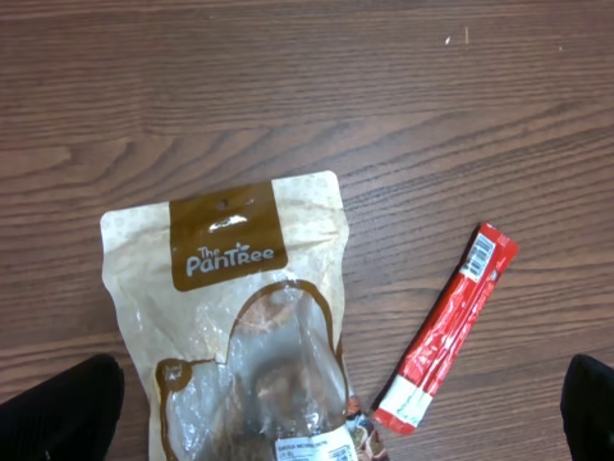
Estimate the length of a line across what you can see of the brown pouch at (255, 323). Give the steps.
Real size ≈ 13.8 cm
Endpoints: (128, 348), (343, 306)
Size in the image = √((343 - 128)² + (348 - 306)²) = 219 px
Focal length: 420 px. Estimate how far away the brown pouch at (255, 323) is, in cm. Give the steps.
Depth = focal length · real size / size in the image = 420 · 13.8 / 219 = 26.5 cm
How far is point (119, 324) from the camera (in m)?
0.258
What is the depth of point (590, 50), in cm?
33.5
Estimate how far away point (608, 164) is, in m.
0.330
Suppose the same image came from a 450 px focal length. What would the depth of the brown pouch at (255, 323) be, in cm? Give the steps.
Depth = focal length · real size / size in the image = 450 · 13.8 / 219 = 28.4 cm
